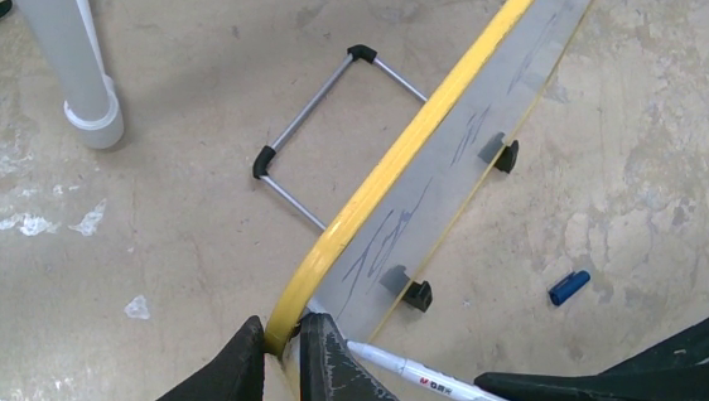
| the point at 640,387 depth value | 8.8 inches |
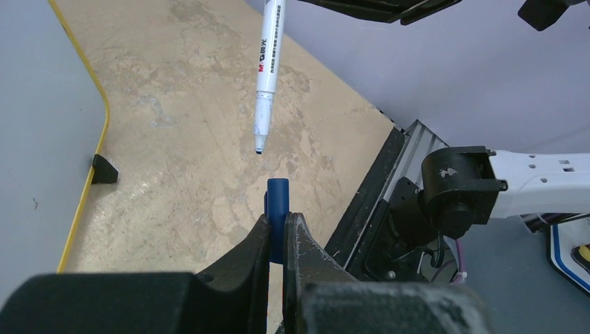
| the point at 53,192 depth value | 8.4 inches |
